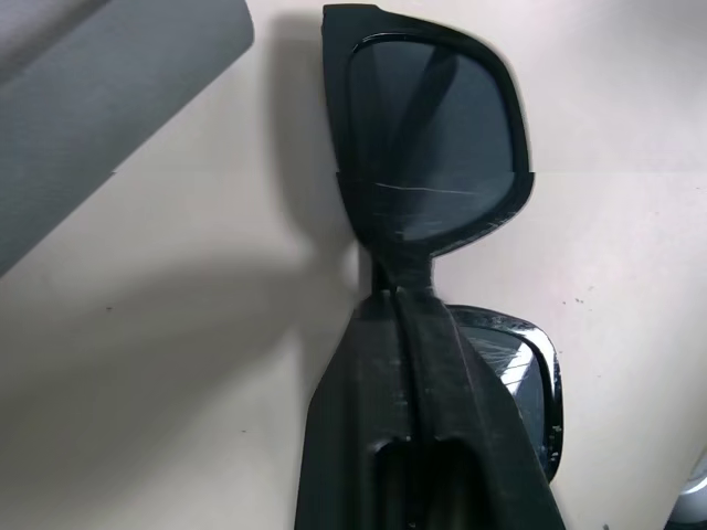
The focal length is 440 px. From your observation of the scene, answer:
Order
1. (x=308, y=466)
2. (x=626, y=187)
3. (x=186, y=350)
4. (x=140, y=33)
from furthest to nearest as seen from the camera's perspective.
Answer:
(x=626, y=187)
(x=186, y=350)
(x=140, y=33)
(x=308, y=466)

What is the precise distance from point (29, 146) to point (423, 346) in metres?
0.078

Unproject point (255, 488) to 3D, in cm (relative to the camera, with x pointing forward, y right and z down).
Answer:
(10.5, -2.3, 5.4)

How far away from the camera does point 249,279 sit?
0.357 ft

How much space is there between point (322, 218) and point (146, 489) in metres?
0.076

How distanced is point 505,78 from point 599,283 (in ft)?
0.257

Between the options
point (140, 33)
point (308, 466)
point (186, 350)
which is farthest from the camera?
point (186, 350)

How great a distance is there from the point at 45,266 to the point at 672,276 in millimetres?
205

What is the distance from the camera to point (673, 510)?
0.514ft

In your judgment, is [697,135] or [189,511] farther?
[697,135]

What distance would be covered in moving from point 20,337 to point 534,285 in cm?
13.9

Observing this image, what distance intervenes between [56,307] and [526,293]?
0.419 ft

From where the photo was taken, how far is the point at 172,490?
9.9cm

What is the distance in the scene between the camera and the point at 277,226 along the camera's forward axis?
112 millimetres

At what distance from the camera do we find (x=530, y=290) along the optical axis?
13.9 centimetres

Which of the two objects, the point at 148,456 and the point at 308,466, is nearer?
the point at 308,466

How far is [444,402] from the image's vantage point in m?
0.061

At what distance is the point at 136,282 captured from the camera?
0.101m

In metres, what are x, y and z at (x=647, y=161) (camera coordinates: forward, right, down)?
(0.167, 0.115, -0.041)

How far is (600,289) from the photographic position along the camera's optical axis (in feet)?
0.497

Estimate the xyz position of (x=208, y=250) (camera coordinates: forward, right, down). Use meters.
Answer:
(0.107, -0.035, -0.004)

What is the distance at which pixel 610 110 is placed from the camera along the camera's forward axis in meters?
0.161
